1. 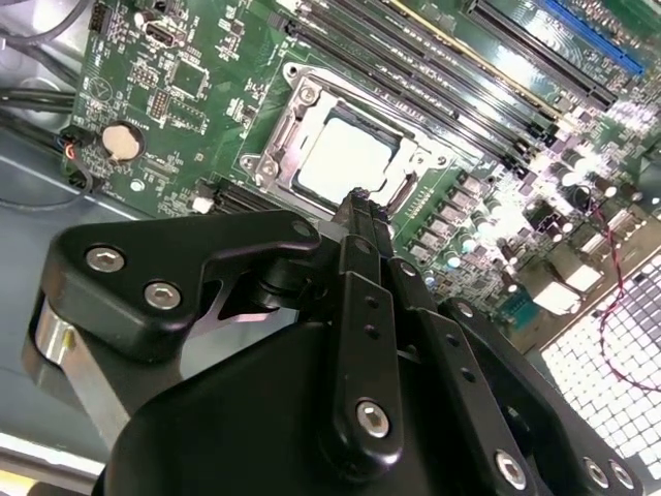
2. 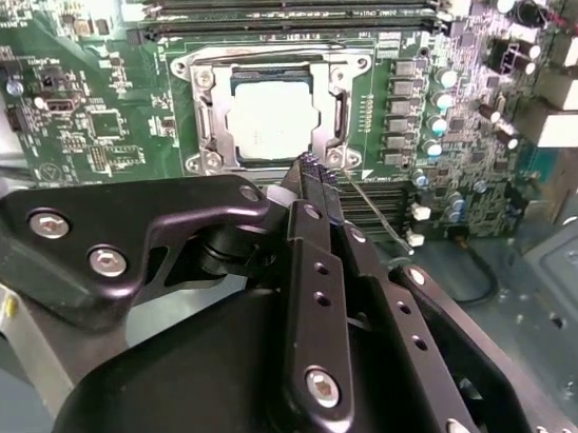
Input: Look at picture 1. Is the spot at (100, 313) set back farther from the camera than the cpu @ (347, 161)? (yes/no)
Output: No
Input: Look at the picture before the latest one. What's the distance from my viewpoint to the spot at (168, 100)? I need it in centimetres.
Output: Roughly 21.7 cm
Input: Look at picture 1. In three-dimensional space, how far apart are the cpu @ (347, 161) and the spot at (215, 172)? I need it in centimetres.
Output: Roughly 7.8 cm
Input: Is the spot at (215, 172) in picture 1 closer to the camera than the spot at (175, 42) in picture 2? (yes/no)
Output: No
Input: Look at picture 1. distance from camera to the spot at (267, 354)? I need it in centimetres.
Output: Roughly 7.5 cm
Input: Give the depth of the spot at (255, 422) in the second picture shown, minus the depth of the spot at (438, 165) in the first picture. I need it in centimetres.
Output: -16.9 cm
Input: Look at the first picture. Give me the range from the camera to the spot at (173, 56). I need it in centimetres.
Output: Roughly 20.6 cm
